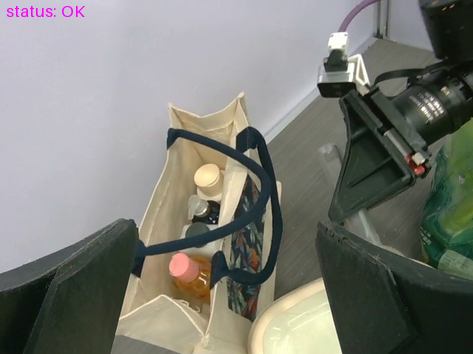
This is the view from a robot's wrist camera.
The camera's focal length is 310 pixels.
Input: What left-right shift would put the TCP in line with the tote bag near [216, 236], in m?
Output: Compared with the fingertips, the tote bag near [216, 236] sits off to the side by 0.013m to the left.
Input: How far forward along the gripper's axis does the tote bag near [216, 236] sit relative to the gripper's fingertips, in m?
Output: The tote bag near [216, 236] lies ahead of the gripper tips, along the gripper axis, by 0.094m.
